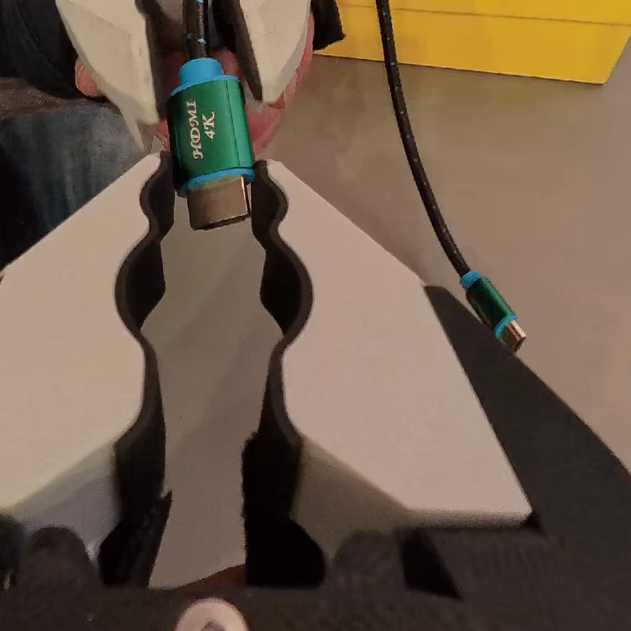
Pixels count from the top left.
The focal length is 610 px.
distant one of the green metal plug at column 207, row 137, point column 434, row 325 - The green metal plug at column 207, row 137
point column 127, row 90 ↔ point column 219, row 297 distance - 23.2 cm
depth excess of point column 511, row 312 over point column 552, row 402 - 24.6 cm
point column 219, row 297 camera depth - 36.1 cm
